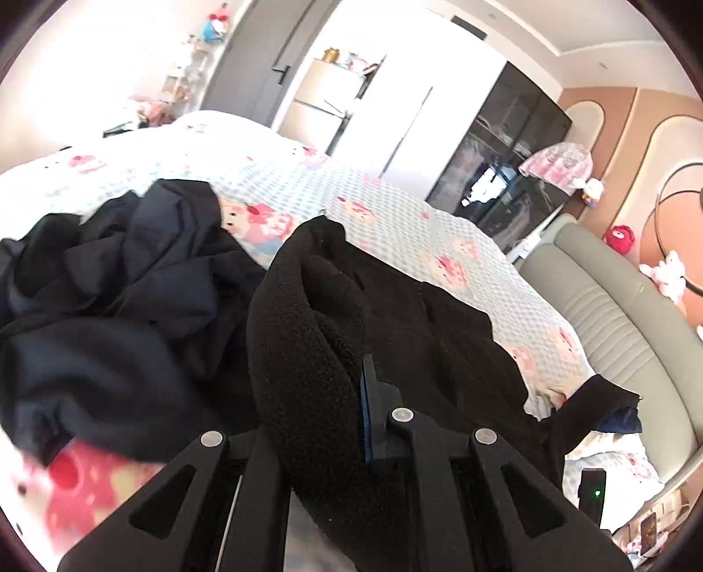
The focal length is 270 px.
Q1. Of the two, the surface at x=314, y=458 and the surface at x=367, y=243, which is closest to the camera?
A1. surface at x=314, y=458

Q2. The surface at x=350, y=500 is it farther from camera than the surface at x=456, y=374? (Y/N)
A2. N

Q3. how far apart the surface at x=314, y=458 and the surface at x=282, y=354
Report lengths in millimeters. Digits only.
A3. 36

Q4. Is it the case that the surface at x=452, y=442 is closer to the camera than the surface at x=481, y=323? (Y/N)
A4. Y

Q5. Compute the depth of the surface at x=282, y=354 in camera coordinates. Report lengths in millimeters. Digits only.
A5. 87

